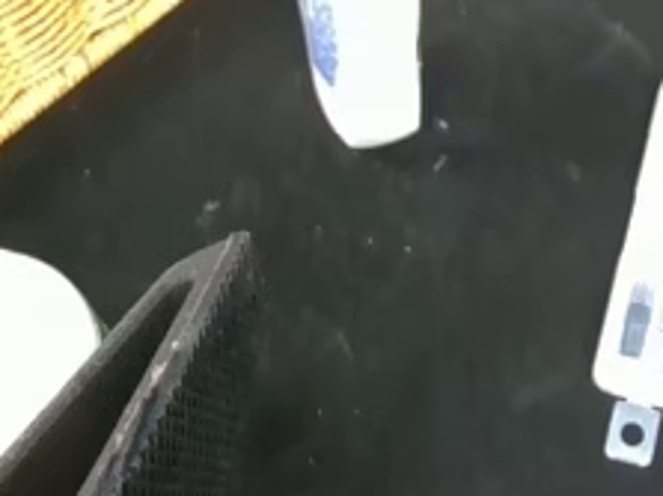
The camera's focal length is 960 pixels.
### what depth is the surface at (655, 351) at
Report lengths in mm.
About 302 mm.

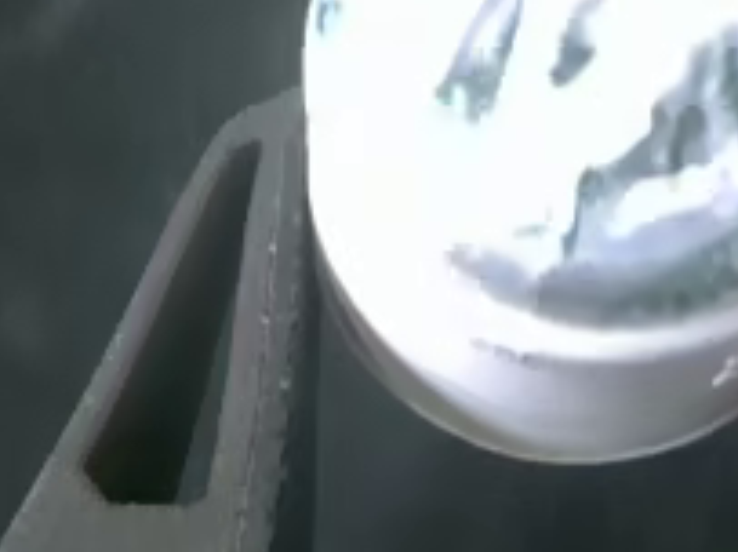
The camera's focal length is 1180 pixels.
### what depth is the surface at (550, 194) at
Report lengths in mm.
About 75 mm.

